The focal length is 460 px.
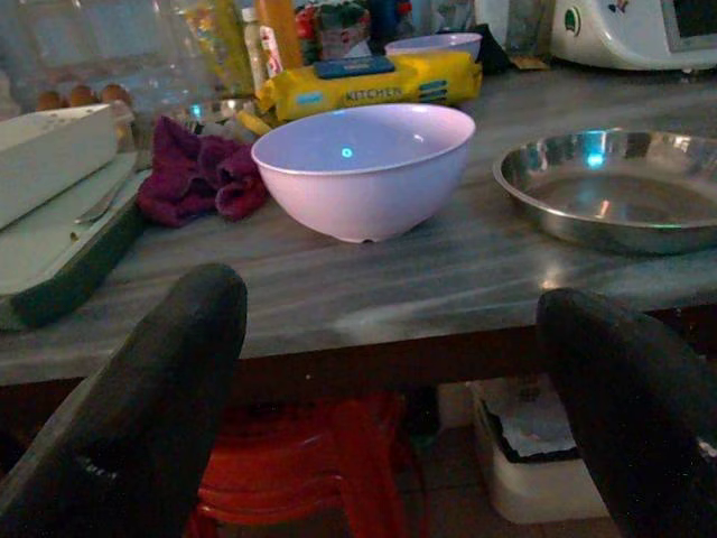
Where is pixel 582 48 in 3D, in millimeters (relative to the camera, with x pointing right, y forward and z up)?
(292, 606, 291)

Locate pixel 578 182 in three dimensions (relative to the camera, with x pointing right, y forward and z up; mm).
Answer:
(153, 323, 60)

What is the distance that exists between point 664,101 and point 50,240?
1.918 ft

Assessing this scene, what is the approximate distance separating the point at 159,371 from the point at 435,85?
19.72 inches

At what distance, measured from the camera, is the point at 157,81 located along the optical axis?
72.1 centimetres

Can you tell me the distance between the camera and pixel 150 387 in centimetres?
6.1

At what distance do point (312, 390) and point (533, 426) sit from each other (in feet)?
1.786

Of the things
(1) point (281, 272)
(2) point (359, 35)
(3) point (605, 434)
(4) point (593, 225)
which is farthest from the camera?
(2) point (359, 35)

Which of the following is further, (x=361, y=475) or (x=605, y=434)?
(x=361, y=475)

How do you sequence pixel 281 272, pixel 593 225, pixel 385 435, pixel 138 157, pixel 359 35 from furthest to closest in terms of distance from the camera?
pixel 359 35
pixel 385 435
pixel 138 157
pixel 281 272
pixel 593 225

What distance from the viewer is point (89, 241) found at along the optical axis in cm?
29.8

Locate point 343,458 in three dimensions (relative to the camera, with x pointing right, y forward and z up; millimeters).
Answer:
(-23, 507, -217)

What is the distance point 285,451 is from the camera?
48.8 cm

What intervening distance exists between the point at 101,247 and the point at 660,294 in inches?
13.14

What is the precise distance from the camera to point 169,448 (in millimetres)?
64

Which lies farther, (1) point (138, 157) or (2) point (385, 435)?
(2) point (385, 435)

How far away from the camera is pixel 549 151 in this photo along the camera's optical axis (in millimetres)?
332

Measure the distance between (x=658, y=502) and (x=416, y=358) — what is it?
187 millimetres

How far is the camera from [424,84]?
1.641 feet

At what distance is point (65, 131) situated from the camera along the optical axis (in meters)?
0.387

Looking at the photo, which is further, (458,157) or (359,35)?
(359,35)

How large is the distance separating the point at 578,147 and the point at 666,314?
0.496ft

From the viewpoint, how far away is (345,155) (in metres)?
0.339
